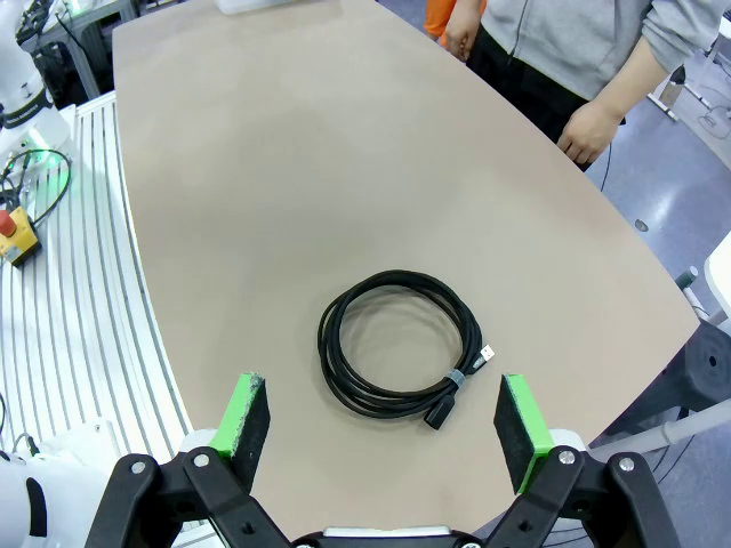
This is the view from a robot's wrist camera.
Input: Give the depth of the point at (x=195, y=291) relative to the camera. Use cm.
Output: The camera is 41.4 cm from the point at (x=195, y=291).
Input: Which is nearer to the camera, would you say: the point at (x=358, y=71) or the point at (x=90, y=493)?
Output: The point at (x=90, y=493), I think.
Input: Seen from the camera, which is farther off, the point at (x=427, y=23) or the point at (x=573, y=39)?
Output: Probably the point at (x=427, y=23).
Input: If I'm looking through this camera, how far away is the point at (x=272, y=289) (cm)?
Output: I'd estimate 42.1 cm.
